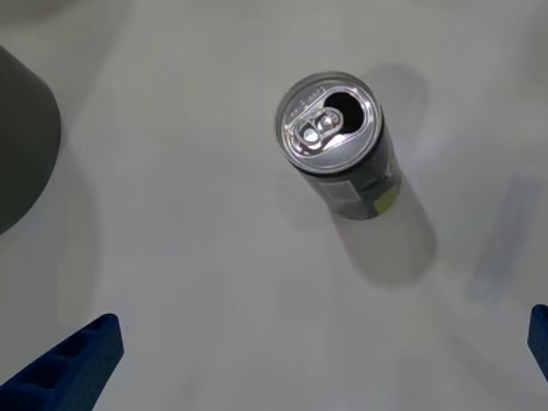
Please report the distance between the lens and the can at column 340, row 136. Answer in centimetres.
25.8 cm.
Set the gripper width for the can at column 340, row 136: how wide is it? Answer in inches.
1.9 in.
